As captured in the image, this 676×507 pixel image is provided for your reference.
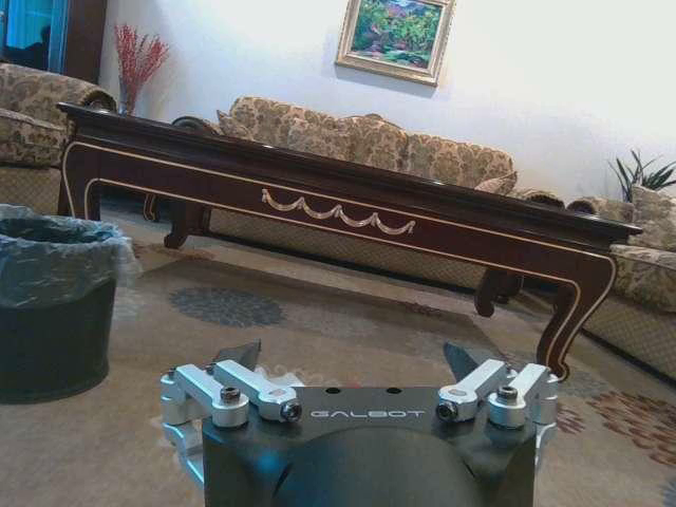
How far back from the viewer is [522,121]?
314.4 cm

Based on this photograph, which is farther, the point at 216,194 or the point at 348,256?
the point at 348,256

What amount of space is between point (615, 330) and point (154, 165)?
6.224ft

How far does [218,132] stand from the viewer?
2401mm

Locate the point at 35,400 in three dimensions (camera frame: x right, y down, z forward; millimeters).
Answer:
(-476, 232, 658)

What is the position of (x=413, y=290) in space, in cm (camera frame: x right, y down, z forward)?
(43.2, 18.5, 221.3)

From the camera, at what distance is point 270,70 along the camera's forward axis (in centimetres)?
317.9

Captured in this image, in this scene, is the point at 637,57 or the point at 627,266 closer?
the point at 627,266

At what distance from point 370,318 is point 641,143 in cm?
294.2

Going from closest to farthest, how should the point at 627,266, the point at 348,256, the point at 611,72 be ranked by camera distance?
the point at 627,266, the point at 348,256, the point at 611,72

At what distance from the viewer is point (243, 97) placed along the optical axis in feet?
9.702

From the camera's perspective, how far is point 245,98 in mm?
2948

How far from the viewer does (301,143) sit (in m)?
2.772

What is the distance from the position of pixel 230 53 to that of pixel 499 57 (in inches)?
80.22

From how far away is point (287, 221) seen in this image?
3.993 feet

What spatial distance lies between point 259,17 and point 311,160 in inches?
100.53

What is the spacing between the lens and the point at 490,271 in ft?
6.391

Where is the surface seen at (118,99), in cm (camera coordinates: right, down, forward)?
(-167.8, -123.1, 322.7)

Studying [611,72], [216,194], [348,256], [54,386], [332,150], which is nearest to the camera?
[54,386]

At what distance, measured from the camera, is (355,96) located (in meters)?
3.186

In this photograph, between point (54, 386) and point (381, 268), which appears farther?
point (381, 268)

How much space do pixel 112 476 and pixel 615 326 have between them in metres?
1.917

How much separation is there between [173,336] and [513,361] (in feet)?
3.497
